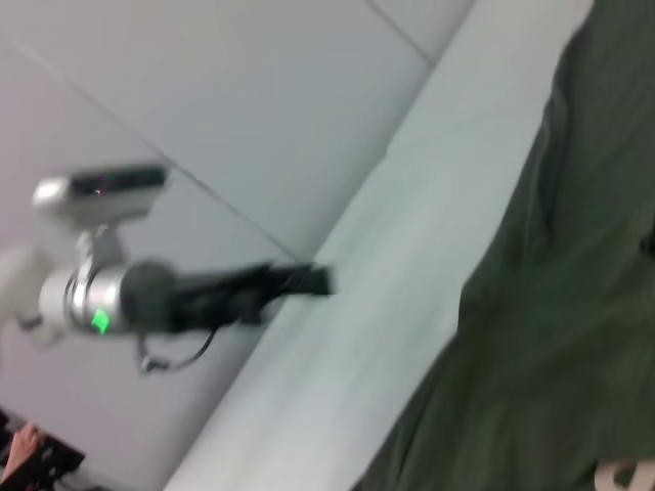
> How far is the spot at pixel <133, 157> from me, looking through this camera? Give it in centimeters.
In camera coordinates, the spot at pixel <133, 157> has a depth of 94.0 centimeters.
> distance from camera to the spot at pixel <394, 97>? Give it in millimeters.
The depth of the spot at pixel <394, 97> is 1064 millimeters.
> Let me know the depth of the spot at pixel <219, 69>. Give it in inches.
The z-distance from the camera to the spot at pixel <219, 69> is 38.1 inches.
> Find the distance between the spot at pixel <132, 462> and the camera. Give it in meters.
Seen from the camera, the spot at pixel <132, 462> lies at a depth of 0.928 meters.
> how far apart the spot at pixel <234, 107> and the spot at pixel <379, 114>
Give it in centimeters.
As the crow flies, the spot at pixel <234, 107> to the spot at pixel <379, 114> is 24.6 centimeters.
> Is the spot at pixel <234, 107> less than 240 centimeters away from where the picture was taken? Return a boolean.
true
